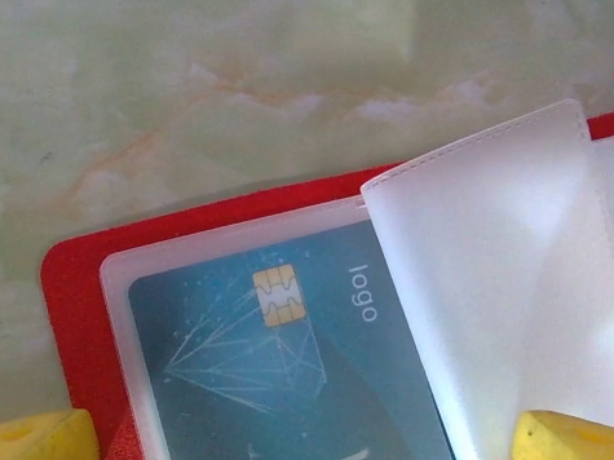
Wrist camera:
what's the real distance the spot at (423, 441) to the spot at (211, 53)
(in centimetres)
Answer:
around 9.5 cm
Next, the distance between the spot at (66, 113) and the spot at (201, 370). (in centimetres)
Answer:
around 6.0 cm
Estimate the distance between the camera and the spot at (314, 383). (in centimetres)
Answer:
around 9.9 cm
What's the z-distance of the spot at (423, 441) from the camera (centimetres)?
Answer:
around 10.1 cm
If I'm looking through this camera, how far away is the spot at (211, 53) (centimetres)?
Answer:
around 11.6 cm
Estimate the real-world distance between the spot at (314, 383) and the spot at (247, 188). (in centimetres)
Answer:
around 4.4 cm
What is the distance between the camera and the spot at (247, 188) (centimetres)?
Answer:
around 11.1 cm
